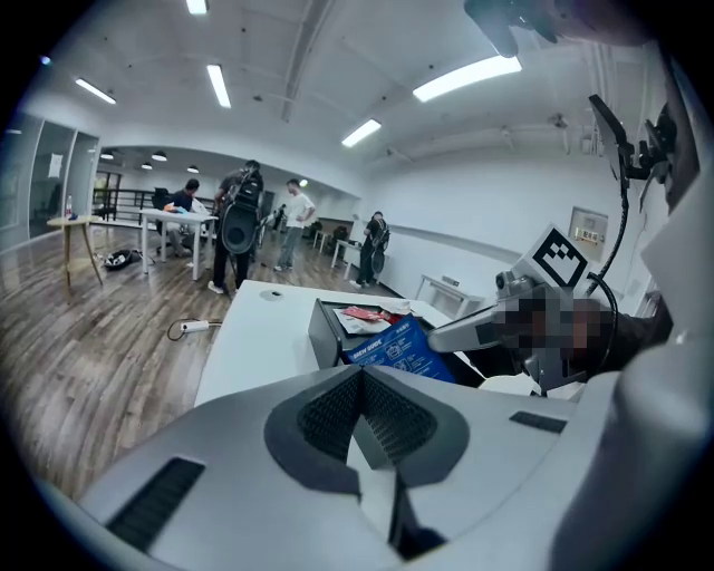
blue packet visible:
yes
